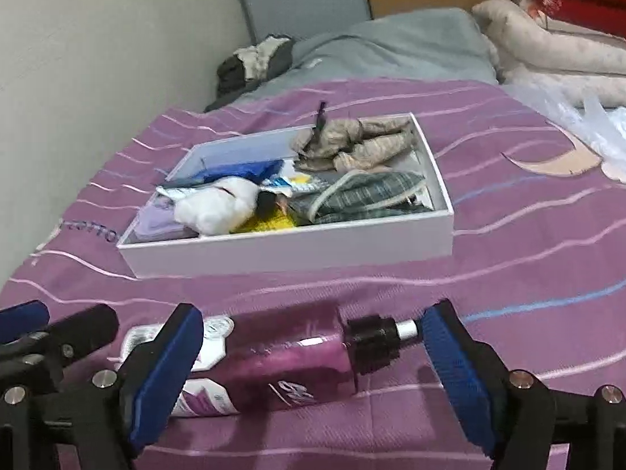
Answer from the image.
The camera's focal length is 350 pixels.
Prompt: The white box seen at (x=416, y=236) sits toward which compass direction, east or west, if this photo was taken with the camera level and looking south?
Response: west

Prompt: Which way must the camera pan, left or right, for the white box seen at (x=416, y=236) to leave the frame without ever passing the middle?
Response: left

